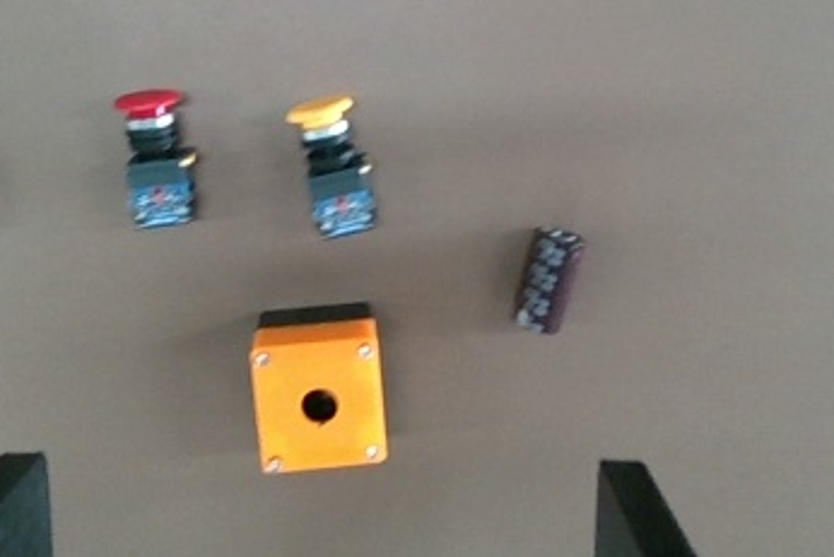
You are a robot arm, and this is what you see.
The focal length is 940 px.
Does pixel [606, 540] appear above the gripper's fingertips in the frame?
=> no
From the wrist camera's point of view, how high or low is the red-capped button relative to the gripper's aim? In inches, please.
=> 1.6 inches up
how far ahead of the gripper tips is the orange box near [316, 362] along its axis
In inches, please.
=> 14.2 inches
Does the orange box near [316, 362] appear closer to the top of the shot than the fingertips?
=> yes
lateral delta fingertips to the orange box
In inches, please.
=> 1.2 inches to the left
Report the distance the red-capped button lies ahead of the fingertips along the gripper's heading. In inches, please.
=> 15.1 inches
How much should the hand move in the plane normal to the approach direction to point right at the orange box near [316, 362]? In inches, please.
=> 1.2 inches to the left, then 4.3 inches down
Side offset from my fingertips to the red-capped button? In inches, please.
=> 4.8 inches to the left
